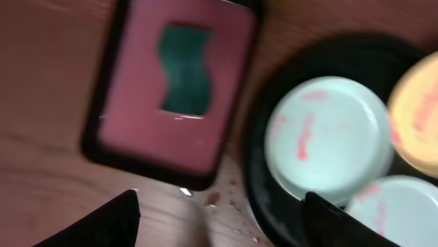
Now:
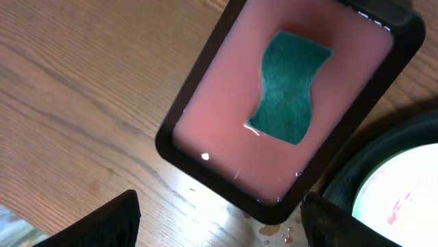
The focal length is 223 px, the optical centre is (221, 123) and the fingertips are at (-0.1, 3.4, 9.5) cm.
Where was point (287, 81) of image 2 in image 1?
[183, 66]
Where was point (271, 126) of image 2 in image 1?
[181, 106]
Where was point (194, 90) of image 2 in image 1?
[105, 95]
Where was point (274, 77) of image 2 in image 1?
[173, 65]
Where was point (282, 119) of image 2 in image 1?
[188, 97]
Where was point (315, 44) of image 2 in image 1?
[195, 31]
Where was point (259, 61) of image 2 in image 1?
[157, 56]
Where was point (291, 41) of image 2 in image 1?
[177, 33]
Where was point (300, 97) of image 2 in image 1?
[196, 75]
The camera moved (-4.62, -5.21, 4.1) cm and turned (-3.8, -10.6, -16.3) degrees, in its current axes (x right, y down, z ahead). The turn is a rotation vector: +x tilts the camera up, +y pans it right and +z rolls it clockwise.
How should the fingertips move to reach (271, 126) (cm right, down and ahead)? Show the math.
Match in image 1: (181, 106)
Lens distortion: small
Without the rotation = (181, 106) rotated by (3.8, 10.6, 16.3) degrees = (230, 87)
Shift in x = 230 - 271 = -41 px
Pixels from centre = 230 - 221 = 9 px
Depth = (focal length * move right - pixels from centre * move ahead) / shift = (223 * (-4.62) - 9 * 4.1) / (-41) = (-1030.26 - 36.9) / (-41) = -1067.16 / (-41) = 26.0 cm
Right of the camera = (x - centre x) * depth / focal length = (271 - 221) * 26.0 / 223 = 5.8 cm
Down from the camera = (y - centre y) * depth / focal length = (126 - 123) * 26.0 / 223 = 0.3 cm
Offset = (right, down, depth) - fingertips = (5.8, 0.3, 26.0) - (-0.1, 3.4, 9.5) = (5.9, -3.1, 16.5) cm
Between the fingers? no
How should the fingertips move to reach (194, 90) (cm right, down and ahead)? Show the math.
Match in image 1: (105, 95)
Lens distortion: small
Without the rotation = (105, 95) rotated by (3.8, 10.6, 16.3) degrees = (165, 58)
Shift in y = 58 - 90 = -32 px
Pixels from centre = 58 - 123 = -65 px
Depth = (focal length * move down - pixels from centre * move ahead) / shift = (223 * (-5.21) - (-65) * 4.1) / (-32) = (-1161.83 - (-266.5)) / (-32) = -895.33 / (-32) = 28.0 cm
Right of the camera = (x - centre x) * depth / focal length = (194 - 221) * 28.0 / 223 = -3.4 cm
Down from the camera = (y - centre y) * depth / focal length = (90 - 123) * 28.0 / 223 = -4.1 cm
Offset = (right, down, depth) - fingertips = (-3.4, -4.1, 28.0) - (-0.1, 3.4, 9.5) = (-3.3, -7.5, 18.5) cm
Between the fingers? no
